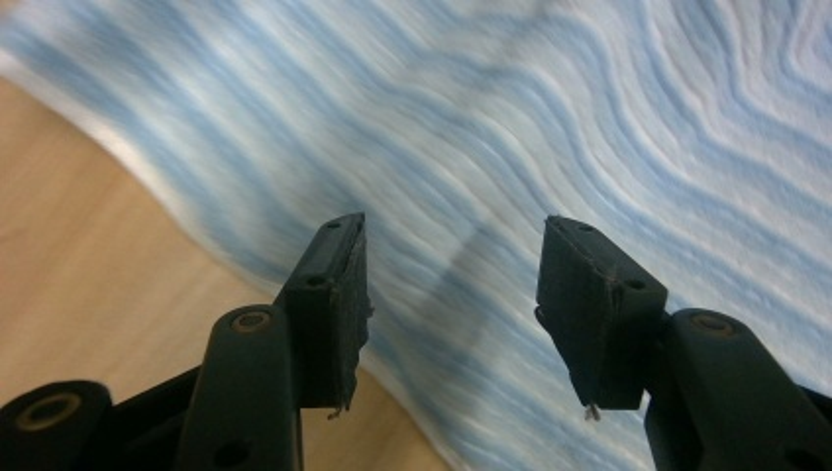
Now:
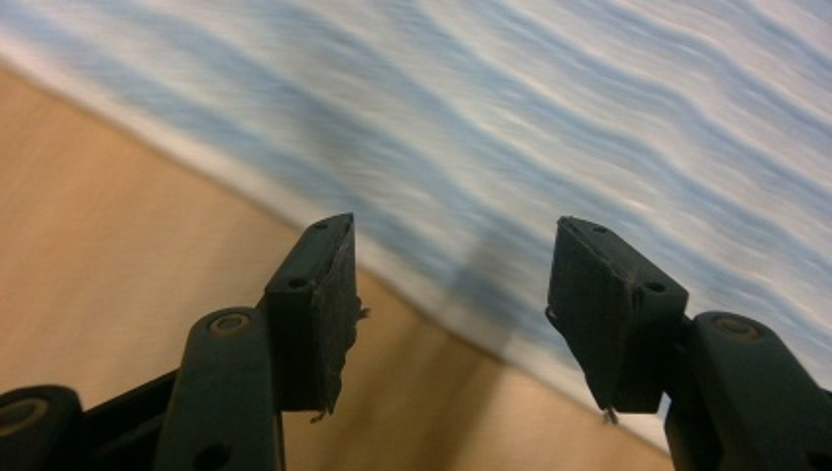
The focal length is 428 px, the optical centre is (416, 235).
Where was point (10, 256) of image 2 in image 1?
hidden
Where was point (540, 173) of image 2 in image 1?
hidden
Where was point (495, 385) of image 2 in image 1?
out of view
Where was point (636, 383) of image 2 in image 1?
on the gripper
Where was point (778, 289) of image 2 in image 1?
out of view
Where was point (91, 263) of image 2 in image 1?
hidden
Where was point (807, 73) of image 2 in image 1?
out of view
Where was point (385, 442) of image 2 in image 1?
out of view
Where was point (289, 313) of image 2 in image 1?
on the gripper
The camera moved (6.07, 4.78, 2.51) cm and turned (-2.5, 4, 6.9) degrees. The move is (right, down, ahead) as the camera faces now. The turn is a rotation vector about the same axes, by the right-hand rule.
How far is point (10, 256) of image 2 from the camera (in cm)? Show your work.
Same point in image 1: hidden, so can't triangulate
Depth ≈ 12.6 cm
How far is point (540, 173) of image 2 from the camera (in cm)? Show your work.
Same point in image 1: hidden, so can't triangulate
Depth ≈ 13.0 cm
